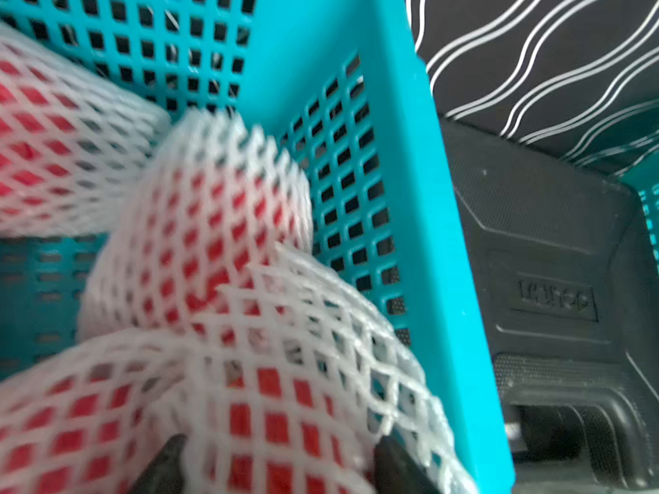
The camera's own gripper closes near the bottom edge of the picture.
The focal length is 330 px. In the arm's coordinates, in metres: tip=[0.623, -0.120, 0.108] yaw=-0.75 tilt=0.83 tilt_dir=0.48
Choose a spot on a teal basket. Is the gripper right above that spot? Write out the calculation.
Teal basket: at (313, 63)
Spot straight below the gripper: (263, 444)
Offset right in the picture ≈ 0.018 m
Offset up in the picture ≈ 0.152 m
Picture right, in the arm's axes = (cos(yaw), sin(yaw)) = (cos(-0.75), sin(-0.75)) = (0.732, -0.682)
Picture up, in the arm's axes = (-sin(yaw), cos(yaw)) = (0.682, 0.732)
Move = offset right × picture right + offset up × picture up = 0.018 × (0.732, -0.682) + 0.152 × (0.682, 0.732) = (0.117, 0.099) m
Goal = tip + move = (0.623, -0.120) + (0.117, 0.099) = (0.740, -0.021) m
Length of the move = √(0.117² + 0.099²) = 0.153 m
Lined up (within 0.02 m)? 0.153 ≥ 0.02, so no
